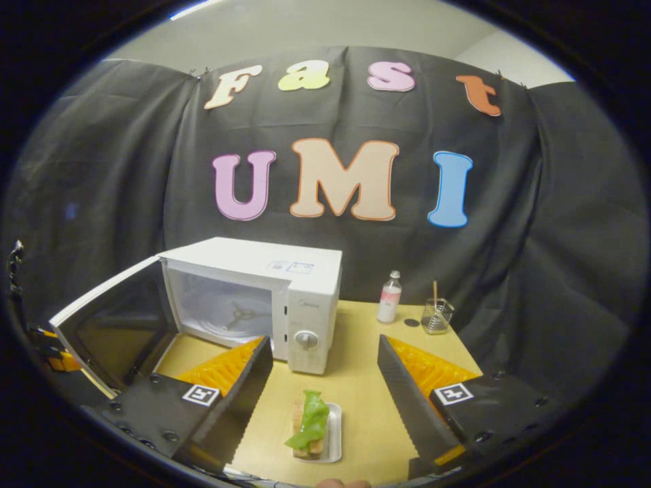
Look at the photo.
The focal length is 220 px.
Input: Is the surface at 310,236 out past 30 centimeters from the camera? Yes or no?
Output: yes
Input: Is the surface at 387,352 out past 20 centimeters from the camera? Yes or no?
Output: no
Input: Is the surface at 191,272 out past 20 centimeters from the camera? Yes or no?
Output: yes
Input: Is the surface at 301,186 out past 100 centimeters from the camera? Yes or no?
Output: no
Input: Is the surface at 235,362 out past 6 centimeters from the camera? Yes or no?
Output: yes
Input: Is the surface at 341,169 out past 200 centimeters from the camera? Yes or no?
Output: no
